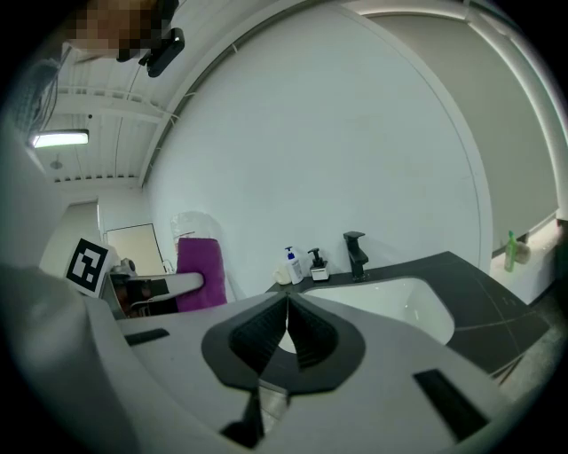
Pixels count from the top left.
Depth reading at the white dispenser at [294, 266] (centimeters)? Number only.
61.0
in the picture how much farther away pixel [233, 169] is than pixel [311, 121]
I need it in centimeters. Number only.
24.5
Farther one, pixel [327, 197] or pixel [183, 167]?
pixel [183, 167]
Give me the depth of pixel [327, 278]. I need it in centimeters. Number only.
55.1
